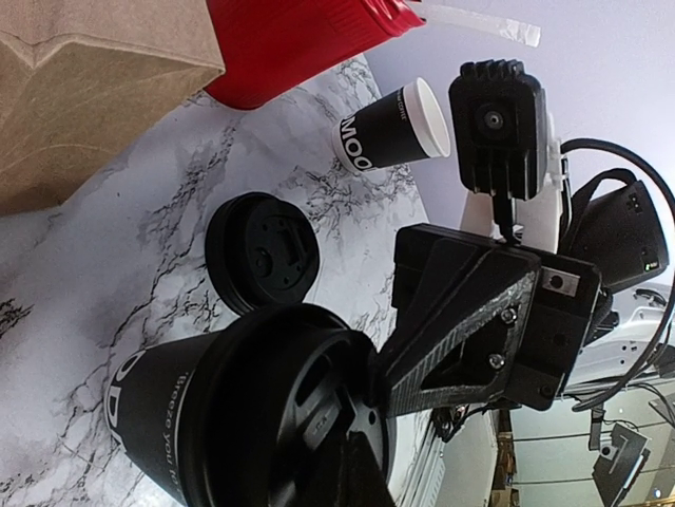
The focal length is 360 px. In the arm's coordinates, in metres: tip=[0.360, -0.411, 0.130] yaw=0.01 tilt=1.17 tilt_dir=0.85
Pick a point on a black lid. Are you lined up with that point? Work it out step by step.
Black lid: pixel (261, 240)
Going straight down, the gripper lands at: (148, 406)
Gap right in the image ≈ 0.055 m
Gap up in the image ≈ 0.104 m
Image right, in the arm's axes = (cos(yaw), sin(yaw)) = (cos(0.01), sin(0.01)) = (1.000, 0.010)
Image up, in the arm's axes = (-sin(yaw), cos(yaw)) = (-0.010, 1.000)
Move = gap right * image right + gap up * image up = 0.055 * (1.000, 0.010) + 0.104 * (-0.010, 1.000) = (0.054, 0.105) m
New position = tip + move = (0.360, -0.411) + (0.054, 0.105) = (0.414, -0.306) m
Distance to move = sqrt(0.054^2 + 0.105^2) = 0.118 m
Lined up (within 0.02 m)? 0.118 >= 0.02, so no
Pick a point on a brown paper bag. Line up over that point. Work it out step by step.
Brown paper bag: pixel (95, 69)
Going straight down, the gripper lands at: (148, 406)
Gap right in the image ≈ -0.084 m
Gap up in the image ≈ 0.077 m
Image right, in the arm's axes = (cos(yaw), sin(yaw)) = (cos(0.01), sin(0.01)) = (1.000, 0.010)
Image up, in the arm's axes = (-sin(yaw), cos(yaw)) = (-0.010, 1.000)
Move = gap right * image right + gap up * image up = -0.084 * (1.000, 0.010) + 0.077 * (-0.010, 1.000) = (-0.085, 0.076) m
New position = tip + move = (0.360, -0.411) + (-0.085, 0.076) = (0.275, -0.335) m
Distance to move = sqrt((-0.085)^2 + 0.076^2) = 0.114 m
Lined up already (within 0.02 m)? 0.114 >= 0.02, so no
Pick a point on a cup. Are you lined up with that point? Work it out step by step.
Cup: pixel (402, 129)
Going straight down, the gripper lands at: (148, 406)
Gap right in the image ≈ 0.167 m
Gap up in the image ≈ 0.244 m
Image right, in the arm's axes = (cos(yaw), sin(yaw)) = (cos(0.01), sin(0.01)) = (1.000, 0.010)
Image up, in the arm's axes = (-sin(yaw), cos(yaw)) = (-0.010, 1.000)
Move = gap right * image right + gap up * image up = 0.167 * (1.000, 0.010) + 0.244 * (-0.010, 1.000) = (0.165, 0.246) m
New position = tip + move = (0.360, -0.411) + (0.165, 0.246) = (0.525, -0.165) m
Distance to move = sqrt(0.165^2 + 0.246^2) = 0.296 m
Lined up (within 0.02 m)? 0.296 >= 0.02, so no
